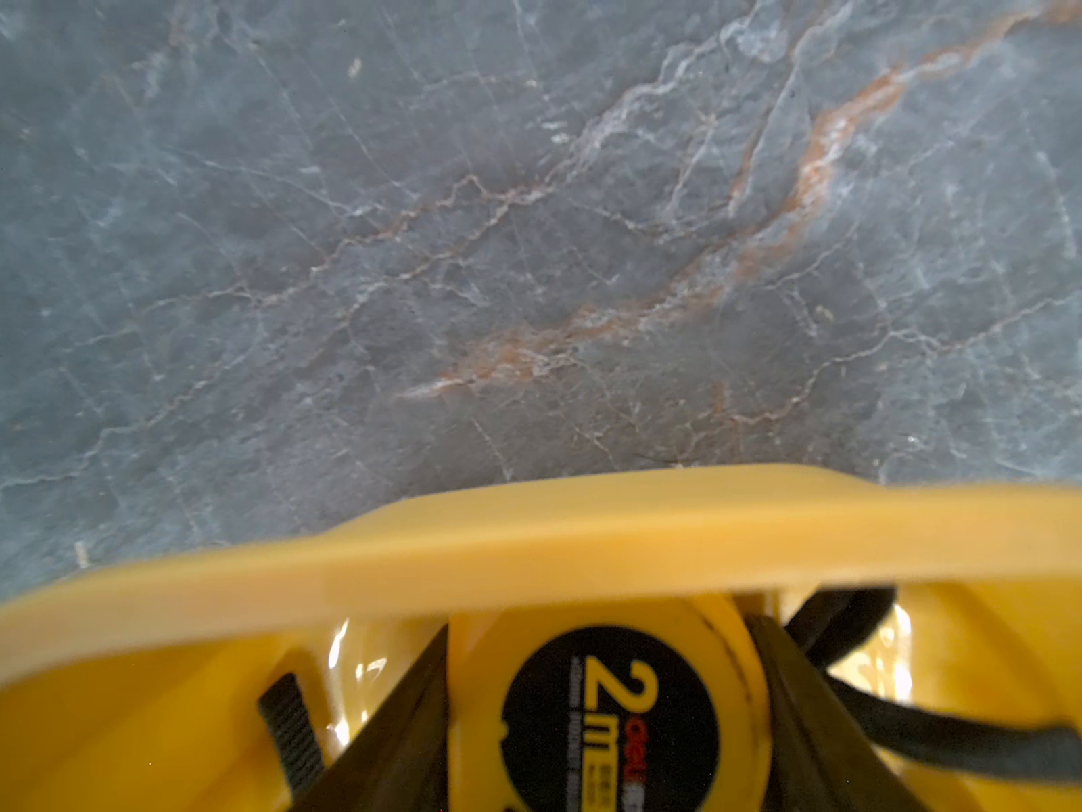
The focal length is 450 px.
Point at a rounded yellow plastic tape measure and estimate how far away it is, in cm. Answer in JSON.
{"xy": [610, 703], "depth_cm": 7.2}
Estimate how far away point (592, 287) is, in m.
0.095
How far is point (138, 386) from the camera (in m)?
0.100
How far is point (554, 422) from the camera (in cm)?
9.8
